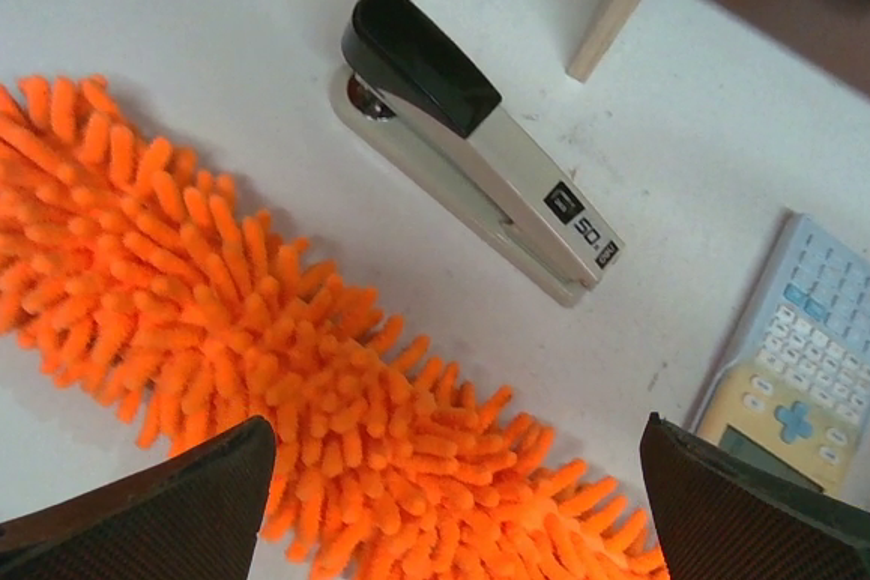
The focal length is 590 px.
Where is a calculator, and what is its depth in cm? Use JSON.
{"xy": [795, 389], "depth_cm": 28.2}
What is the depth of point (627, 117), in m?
0.306
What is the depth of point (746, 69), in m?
0.328
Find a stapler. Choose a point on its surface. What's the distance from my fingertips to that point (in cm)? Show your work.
Where the fingertips would meet: at (456, 431), depth ~ 14.9 cm
Stapler: at (410, 90), depth ~ 22.5 cm
Ahead = object depth - fingertip depth = 22.5 - 14.9 = 7.6 cm
Right of the fingertips ~ -1.8 cm
Down from the fingertips ~ -12.1 cm
Total distance = sqrt(ahead**2 + right**2 + down**2) = sqrt(7.6**2 + (-1.8)**2 + (-12.1)**2) = 14.4 cm
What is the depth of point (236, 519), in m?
0.125
